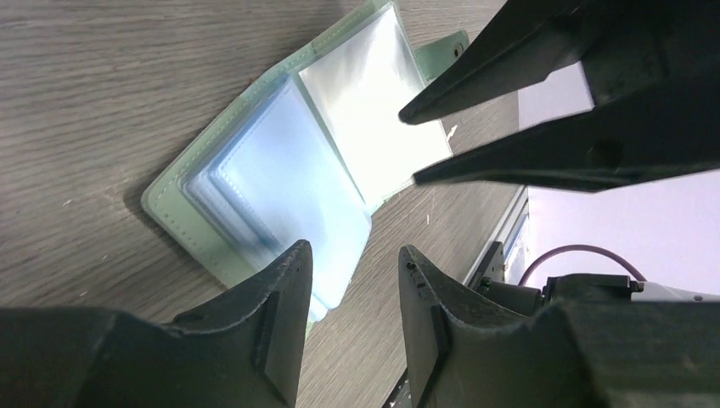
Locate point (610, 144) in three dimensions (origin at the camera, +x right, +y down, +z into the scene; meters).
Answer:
(0.066, -0.016, 0.096)

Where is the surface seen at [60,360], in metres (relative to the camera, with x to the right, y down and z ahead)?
(-0.026, 0.013, 0.031)

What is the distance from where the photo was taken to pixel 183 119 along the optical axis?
0.13 metres

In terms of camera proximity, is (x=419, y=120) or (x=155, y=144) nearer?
(x=155, y=144)

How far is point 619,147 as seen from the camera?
0.308ft

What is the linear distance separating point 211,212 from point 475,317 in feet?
0.33

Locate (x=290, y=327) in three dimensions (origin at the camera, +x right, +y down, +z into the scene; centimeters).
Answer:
(-1.9, 3.3, 10.1)

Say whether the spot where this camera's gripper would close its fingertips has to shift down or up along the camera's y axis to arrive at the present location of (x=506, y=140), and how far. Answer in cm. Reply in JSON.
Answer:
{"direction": "up", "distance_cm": 4.0}

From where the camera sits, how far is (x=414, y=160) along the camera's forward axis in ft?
0.80

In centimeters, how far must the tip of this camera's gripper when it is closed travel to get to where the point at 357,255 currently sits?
5.1

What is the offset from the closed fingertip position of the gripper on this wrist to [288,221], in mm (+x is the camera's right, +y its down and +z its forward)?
(-28, -11, 8)

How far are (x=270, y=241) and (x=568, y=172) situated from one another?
0.11 metres

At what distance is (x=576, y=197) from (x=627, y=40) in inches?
22.17

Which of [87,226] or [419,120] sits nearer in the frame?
[87,226]

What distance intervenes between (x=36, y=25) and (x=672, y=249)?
735mm

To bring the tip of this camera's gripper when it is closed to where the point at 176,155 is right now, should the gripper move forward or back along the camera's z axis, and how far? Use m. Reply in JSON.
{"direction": "back", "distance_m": 0.022}

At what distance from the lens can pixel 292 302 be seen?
0.343 feet

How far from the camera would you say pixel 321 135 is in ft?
0.57

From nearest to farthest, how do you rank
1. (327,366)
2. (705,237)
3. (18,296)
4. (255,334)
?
(255,334) < (18,296) < (327,366) < (705,237)

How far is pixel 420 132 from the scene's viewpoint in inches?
9.67

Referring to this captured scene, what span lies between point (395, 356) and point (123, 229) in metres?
0.21

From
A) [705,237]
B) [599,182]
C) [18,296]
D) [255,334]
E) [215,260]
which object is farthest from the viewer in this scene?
[705,237]

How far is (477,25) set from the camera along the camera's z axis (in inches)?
15.03

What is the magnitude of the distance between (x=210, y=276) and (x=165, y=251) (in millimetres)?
21

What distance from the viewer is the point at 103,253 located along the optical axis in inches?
4.35

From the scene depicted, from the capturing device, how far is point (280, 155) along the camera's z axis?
153mm

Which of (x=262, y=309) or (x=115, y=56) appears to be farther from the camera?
(x=115, y=56)
